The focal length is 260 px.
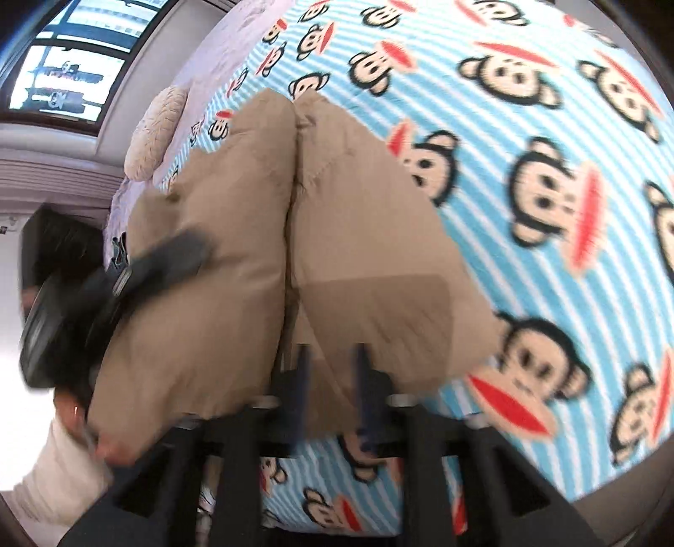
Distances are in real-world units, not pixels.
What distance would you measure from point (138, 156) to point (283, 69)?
0.62m

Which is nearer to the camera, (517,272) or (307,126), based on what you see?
(517,272)

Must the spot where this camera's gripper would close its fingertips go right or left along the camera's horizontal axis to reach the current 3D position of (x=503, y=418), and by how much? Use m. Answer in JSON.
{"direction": "right", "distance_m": 0.098}

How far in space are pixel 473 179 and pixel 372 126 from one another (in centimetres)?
9.6

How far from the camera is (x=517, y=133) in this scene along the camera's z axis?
0.11 meters

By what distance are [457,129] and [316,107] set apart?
14.5 cm

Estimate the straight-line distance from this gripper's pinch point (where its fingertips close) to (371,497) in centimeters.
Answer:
13.5

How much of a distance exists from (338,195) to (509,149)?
12.5 centimetres

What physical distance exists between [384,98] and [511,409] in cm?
24.2

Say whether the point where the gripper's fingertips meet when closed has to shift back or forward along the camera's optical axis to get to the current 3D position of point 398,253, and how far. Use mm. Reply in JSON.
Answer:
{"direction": "forward", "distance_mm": 24}

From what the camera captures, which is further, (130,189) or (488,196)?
(130,189)

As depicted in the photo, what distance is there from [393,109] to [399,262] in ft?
0.42

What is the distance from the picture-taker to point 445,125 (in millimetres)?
138

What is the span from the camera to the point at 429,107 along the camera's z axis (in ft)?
0.47

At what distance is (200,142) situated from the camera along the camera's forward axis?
1.362 feet

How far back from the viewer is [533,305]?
0.10m

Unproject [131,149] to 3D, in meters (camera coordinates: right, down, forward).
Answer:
(-0.661, -0.460, 0.575)

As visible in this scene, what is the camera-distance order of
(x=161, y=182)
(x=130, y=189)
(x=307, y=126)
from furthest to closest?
1. (x=130, y=189)
2. (x=161, y=182)
3. (x=307, y=126)

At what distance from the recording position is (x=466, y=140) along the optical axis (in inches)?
5.09

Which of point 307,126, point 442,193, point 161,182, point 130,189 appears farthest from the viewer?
point 130,189

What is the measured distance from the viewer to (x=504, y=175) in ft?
0.38

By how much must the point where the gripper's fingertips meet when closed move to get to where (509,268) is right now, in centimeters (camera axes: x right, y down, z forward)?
(9.5, -4.7, -1.4)

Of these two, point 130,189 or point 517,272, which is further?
point 130,189

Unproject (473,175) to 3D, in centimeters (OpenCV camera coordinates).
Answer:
(8.6, -6.7, 12.8)

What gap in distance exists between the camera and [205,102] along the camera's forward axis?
0.44 meters

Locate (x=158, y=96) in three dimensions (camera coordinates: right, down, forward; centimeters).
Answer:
(-54.1, -60.0, 50.7)

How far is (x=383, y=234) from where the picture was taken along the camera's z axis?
160 mm
